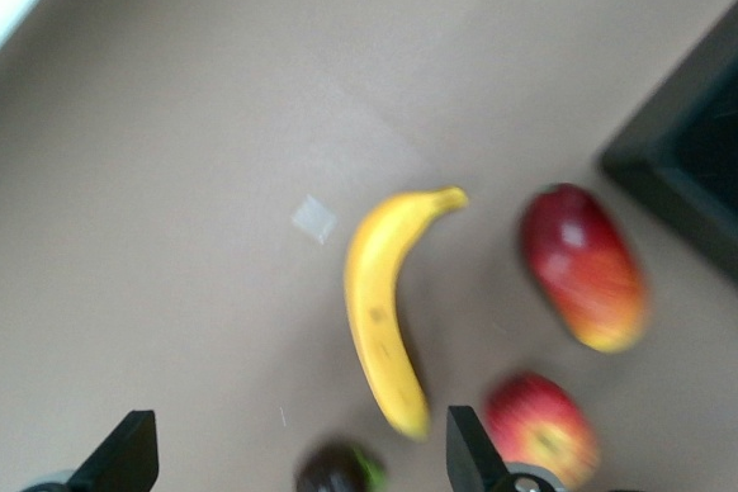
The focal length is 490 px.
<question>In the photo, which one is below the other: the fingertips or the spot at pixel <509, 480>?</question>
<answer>the spot at pixel <509, 480></answer>
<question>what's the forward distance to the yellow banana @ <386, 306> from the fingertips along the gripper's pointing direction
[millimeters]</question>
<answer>187 millimeters</answer>
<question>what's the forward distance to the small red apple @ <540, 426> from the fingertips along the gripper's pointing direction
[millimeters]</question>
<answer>159 millimeters</answer>
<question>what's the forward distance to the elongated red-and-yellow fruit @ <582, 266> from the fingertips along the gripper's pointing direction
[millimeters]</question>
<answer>164 millimeters</answer>
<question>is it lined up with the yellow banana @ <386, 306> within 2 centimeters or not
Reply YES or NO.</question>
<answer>NO</answer>
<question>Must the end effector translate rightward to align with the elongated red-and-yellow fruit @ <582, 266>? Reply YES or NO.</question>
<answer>YES</answer>
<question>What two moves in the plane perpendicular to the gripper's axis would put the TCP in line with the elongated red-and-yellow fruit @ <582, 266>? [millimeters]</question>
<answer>174 millimeters to the right; 26 millimeters up</answer>
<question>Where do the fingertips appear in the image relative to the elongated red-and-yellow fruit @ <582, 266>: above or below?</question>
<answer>below</answer>
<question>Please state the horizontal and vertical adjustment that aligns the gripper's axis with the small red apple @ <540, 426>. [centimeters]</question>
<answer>14.8 centimeters to the right; 8.2 centimeters down</answer>
